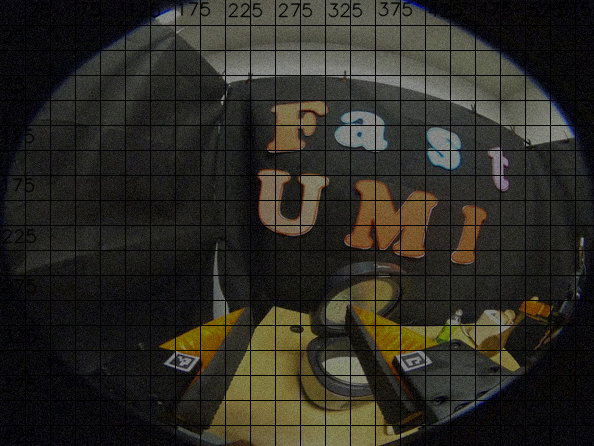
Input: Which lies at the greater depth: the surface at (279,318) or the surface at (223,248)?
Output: the surface at (223,248)
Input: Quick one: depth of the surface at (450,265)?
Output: 69.4 centimetres
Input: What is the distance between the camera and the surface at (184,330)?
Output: 74.0 centimetres
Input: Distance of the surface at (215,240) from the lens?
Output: 99.5 centimetres
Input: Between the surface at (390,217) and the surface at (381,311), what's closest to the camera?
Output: the surface at (381,311)
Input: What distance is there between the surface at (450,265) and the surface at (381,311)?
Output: 55.7 centimetres
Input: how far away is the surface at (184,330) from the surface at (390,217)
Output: 115.5 centimetres
